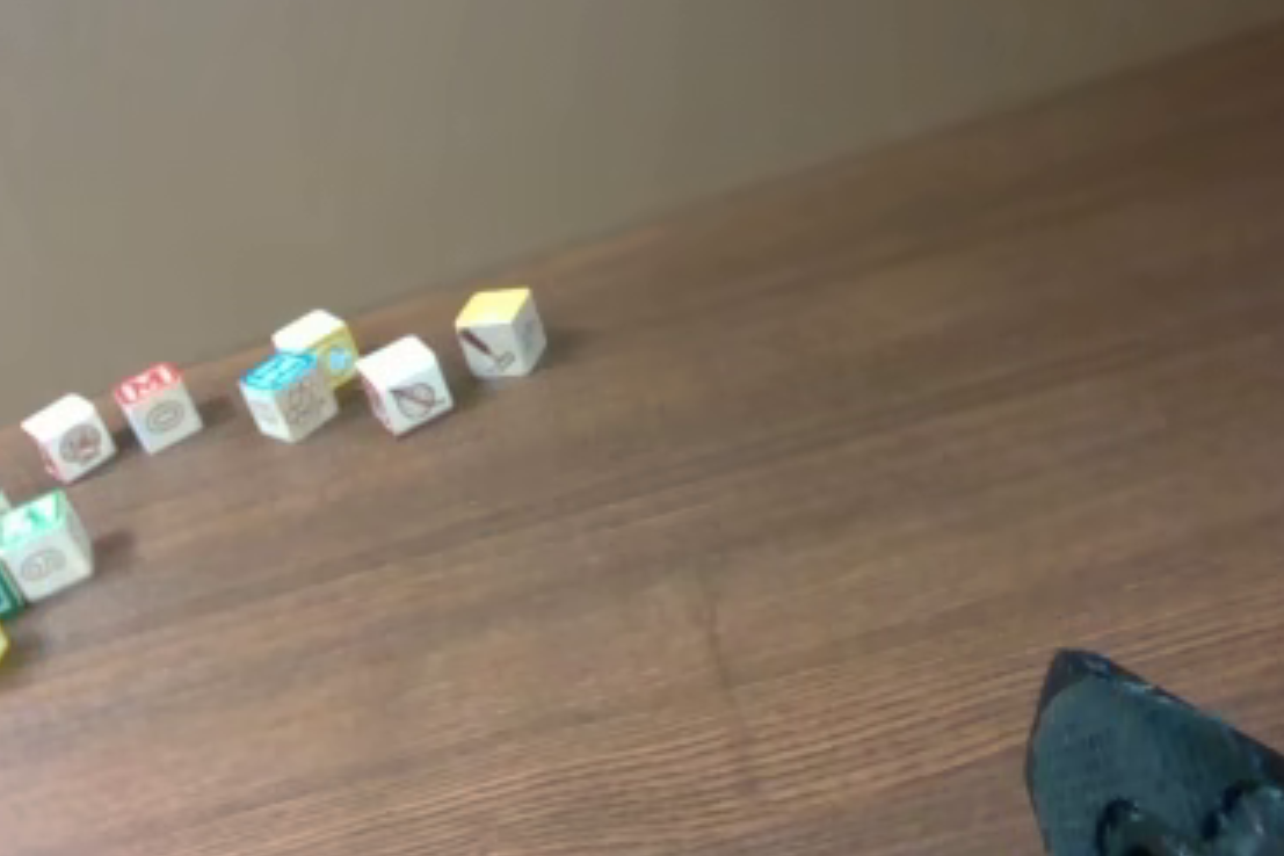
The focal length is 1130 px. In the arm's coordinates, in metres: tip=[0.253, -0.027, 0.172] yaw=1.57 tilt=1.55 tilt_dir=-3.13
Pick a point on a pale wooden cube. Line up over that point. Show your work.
Pale wooden cube: pixel (401, 374)
Going straight down, the gripper lands: below the picture
Offset right in the picture ≈ -0.090 m
Offset up in the picture ≈ 0.371 m
Picture right, in the arm's axes = (cos(yaw), sin(yaw)) = (cos(1.57), sin(1.57)) = (0.001, 1.000)
Picture up, in the arm's axes = (-sin(yaw), cos(yaw)) = (-1.000, 0.001)
Move = offset right * picture right + offset up * picture up = -0.090 * (0.001, 1.000) + 0.371 * (-1.000, 0.001) = (-0.371, -0.090) m
Goal = tip + move = (0.253, -0.027) + (-0.371, -0.090) = (-0.118, -0.117) m
Length of the move = sqrt((-0.371)^2 + (-0.090)^2) = 0.382 m
Already lined up (within 0.02 m)? 0.382 >= 0.02, so no
